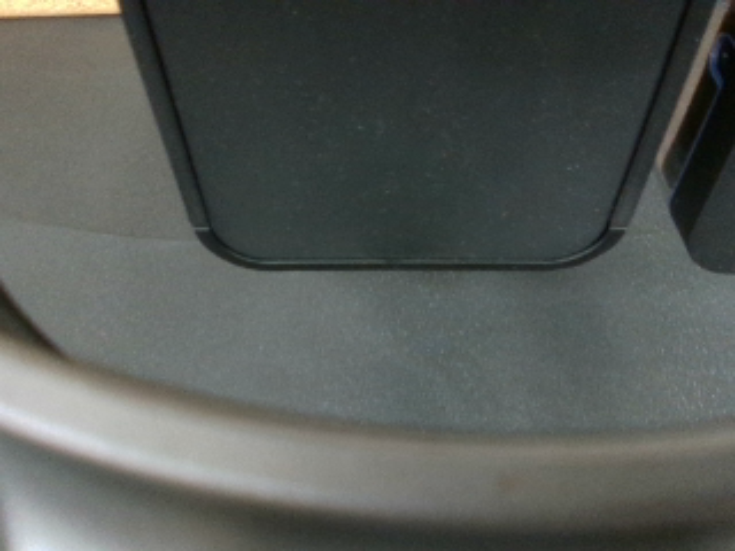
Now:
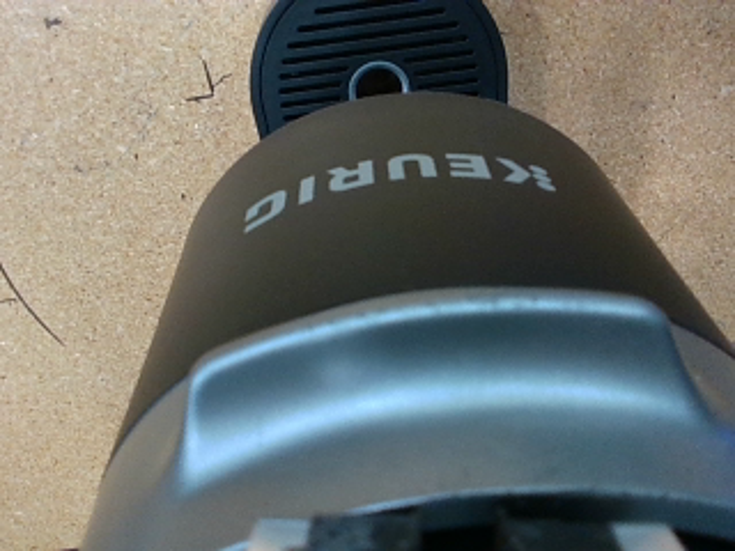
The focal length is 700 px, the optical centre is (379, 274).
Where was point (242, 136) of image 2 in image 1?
out of view
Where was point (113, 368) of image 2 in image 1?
out of view
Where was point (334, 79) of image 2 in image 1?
out of view
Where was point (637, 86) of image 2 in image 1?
out of view
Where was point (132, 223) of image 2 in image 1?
out of view
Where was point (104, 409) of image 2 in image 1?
out of view
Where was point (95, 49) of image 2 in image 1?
out of view
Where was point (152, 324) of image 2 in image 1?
out of view
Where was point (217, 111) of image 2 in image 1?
out of view
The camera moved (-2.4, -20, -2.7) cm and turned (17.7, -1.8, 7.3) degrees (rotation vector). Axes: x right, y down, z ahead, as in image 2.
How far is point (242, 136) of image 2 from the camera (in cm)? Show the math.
In image 1: out of view, so can't triangulate
Estimated depth ≈ 36.6 cm
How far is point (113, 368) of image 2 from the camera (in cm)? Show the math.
In image 1: out of view, so can't triangulate
Estimated depth ≈ 44.8 cm
